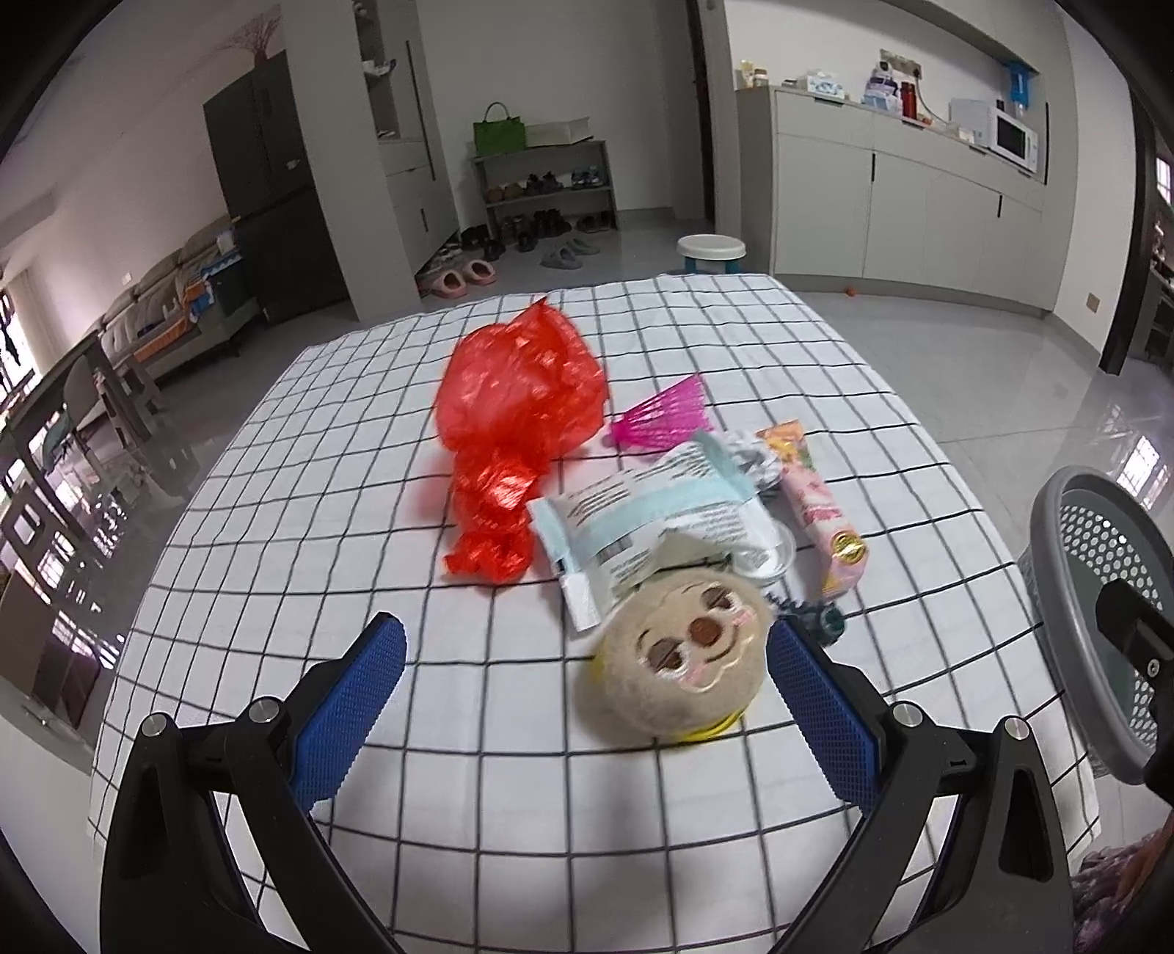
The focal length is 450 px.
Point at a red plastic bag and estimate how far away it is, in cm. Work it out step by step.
Pixel: (523, 389)
Edge pixels: (458, 522), (565, 316)
Apparent size = sqrt((565 - 458)**2 + (522 - 316)**2) = 232 px
Physical size ~ 12.3 cm
Distance from the camera = focal length * physical size / apparent size = 450 * 12.3 / 232 = 23.9 cm
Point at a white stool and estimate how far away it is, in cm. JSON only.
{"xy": [727, 249], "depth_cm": 138.0}
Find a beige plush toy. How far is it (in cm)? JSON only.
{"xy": [682, 650], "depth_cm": 15.5}
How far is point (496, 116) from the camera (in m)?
1.940
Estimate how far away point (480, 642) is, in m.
0.215
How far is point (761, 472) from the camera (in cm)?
23.9
